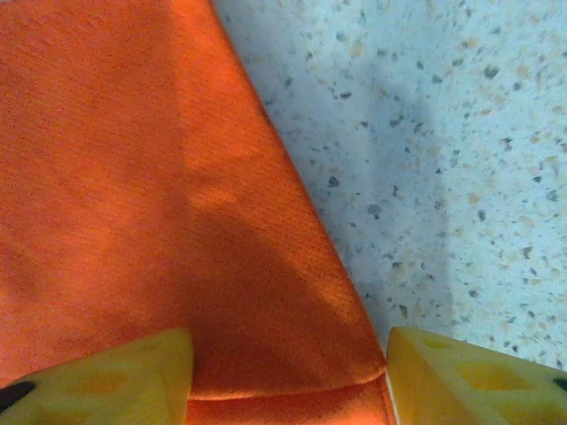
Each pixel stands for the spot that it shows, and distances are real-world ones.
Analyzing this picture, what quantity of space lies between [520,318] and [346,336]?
52mm

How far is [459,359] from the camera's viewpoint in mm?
71

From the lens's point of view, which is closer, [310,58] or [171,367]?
[171,367]

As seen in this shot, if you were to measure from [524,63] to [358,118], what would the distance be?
0.166ft

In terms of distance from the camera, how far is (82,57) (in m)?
0.100

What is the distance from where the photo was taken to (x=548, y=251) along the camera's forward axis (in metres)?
0.100

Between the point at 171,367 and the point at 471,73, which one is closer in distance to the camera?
the point at 171,367

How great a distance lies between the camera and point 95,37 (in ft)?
0.328

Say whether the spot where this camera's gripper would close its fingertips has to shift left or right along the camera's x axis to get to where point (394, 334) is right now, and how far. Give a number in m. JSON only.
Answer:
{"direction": "right", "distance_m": 0.027}

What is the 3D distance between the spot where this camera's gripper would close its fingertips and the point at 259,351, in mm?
9

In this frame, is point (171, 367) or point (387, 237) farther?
point (387, 237)

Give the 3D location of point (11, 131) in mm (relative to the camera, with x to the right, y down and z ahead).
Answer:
(-80, -25, 101)

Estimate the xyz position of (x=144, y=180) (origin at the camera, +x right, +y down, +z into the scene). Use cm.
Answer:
(-4.0, -1.0, 10.0)

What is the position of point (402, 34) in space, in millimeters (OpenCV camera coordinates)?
(34, -53, 100)

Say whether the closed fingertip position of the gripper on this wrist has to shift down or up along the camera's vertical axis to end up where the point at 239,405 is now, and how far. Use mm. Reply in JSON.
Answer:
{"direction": "down", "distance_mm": 19}

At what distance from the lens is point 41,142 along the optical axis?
0.101m

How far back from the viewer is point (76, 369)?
69mm

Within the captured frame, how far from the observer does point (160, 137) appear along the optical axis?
0.326 ft

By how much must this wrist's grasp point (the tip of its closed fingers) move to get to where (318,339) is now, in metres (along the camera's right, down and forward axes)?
(0.008, -0.001, 0.002)

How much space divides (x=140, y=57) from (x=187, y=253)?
58 millimetres

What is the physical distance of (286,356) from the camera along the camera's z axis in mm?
95

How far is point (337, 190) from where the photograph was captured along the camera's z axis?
0.101 meters

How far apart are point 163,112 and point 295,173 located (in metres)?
0.042

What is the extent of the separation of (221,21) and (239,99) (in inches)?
1.01

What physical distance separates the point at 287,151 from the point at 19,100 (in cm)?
8.1
